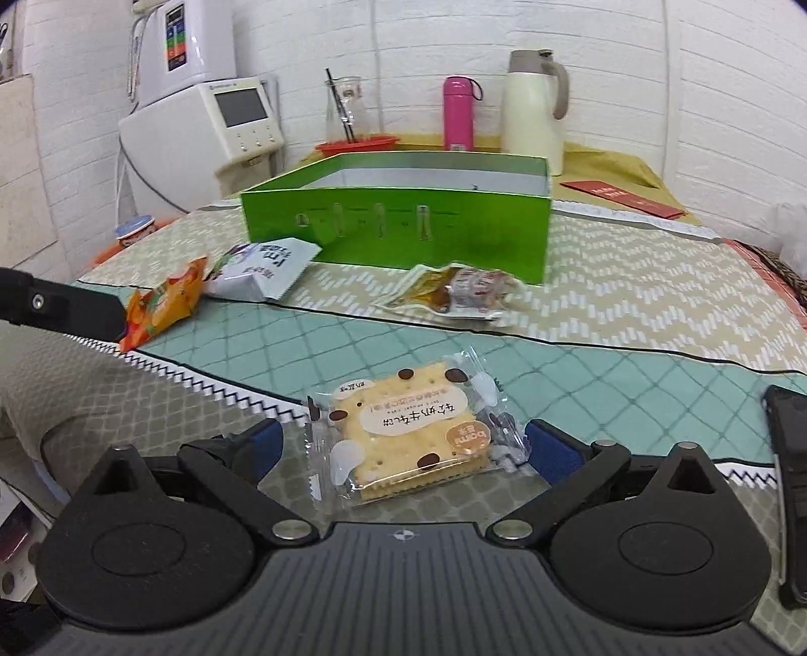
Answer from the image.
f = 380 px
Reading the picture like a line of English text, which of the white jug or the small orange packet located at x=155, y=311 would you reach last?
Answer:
the white jug
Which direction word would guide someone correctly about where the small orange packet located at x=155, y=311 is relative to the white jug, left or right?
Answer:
left
